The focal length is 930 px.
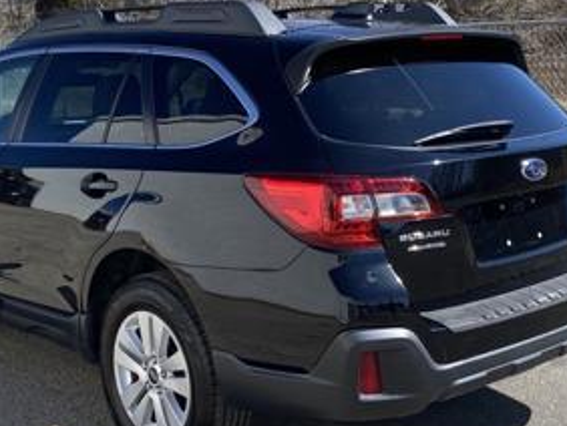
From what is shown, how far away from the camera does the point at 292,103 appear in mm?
3225

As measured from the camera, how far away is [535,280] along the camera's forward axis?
11.6 ft

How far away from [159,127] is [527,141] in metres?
1.42

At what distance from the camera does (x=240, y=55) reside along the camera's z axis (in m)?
3.44

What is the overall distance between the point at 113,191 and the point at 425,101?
4.19 feet

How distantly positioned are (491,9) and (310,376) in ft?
59.5

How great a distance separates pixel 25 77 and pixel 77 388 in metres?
1.55

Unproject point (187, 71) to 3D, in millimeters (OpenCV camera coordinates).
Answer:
(-373, -553, 3615)

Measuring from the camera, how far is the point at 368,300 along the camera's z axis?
2.98 metres

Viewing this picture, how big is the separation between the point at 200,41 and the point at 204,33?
0.04 m

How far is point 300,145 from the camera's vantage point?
312 cm

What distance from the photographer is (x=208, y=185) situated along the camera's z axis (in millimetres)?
3325

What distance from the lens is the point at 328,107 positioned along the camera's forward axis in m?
3.24

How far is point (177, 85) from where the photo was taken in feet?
12.0

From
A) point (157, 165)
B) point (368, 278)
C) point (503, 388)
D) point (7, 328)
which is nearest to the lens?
point (368, 278)

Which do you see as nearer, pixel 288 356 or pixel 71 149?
pixel 288 356

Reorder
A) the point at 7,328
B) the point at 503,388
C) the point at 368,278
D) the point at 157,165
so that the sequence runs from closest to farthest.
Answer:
the point at 368,278, the point at 157,165, the point at 503,388, the point at 7,328

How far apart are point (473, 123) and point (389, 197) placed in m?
0.59

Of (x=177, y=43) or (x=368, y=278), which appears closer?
(x=368, y=278)

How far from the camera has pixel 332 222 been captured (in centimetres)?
302

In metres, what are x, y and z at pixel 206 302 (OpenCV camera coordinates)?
(-0.28, 0.32, 3.31)

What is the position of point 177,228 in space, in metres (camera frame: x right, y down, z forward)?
(-0.39, 0.05, 3.40)

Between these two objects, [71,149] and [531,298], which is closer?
[531,298]
